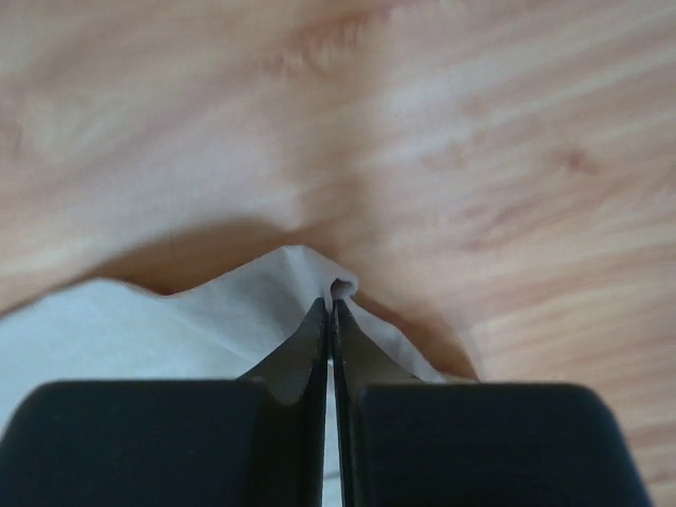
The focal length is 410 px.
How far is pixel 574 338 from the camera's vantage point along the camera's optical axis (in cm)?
18.3

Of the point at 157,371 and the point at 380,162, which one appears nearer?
the point at 380,162

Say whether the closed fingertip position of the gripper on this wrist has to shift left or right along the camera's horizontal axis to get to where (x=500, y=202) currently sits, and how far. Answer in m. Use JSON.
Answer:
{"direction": "right", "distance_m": 0.060}

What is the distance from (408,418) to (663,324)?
0.670 feet

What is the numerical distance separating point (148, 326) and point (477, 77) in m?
0.158

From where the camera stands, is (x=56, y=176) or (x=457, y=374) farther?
(x=457, y=374)

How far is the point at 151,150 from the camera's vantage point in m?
0.133

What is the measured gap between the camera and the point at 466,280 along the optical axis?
0.164 m

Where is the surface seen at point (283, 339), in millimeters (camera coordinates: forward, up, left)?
(172, -37, 21)

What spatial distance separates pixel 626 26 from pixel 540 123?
3.2 centimetres

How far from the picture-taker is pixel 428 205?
14.5cm

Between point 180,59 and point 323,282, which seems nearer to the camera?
point 180,59

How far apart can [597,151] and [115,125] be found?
15.7cm

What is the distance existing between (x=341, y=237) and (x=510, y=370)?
11.1cm

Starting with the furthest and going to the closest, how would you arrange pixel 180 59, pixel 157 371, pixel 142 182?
1. pixel 157 371
2. pixel 142 182
3. pixel 180 59

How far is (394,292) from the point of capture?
0.167 metres

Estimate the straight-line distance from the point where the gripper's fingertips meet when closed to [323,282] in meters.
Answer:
0.010

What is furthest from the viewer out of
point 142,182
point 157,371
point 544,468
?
point 157,371

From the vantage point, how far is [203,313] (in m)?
0.166

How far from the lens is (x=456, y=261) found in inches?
6.25

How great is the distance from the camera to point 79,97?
0.123m

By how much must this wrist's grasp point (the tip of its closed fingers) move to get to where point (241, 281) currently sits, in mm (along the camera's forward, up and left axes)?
(9, 9, 34)

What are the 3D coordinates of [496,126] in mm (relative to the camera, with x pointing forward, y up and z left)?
(130, 40, -52)

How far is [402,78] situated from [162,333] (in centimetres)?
14.0

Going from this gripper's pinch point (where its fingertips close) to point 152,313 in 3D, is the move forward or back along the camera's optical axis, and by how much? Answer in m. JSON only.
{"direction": "forward", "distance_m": 0.020}

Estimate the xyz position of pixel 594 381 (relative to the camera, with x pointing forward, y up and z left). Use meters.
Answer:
(0.200, -0.065, -0.129)

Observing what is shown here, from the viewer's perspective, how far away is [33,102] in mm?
124
